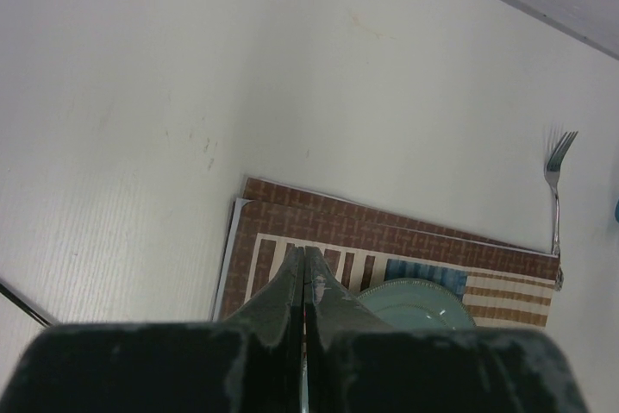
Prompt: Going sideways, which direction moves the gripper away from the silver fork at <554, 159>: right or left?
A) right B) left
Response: B

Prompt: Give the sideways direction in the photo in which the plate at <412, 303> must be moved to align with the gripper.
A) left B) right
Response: A

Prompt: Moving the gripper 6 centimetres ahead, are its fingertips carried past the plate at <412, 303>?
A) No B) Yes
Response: A

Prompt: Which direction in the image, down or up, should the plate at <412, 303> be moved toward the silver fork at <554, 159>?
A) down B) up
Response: B

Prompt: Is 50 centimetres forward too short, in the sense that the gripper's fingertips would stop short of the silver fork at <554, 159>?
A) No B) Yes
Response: A

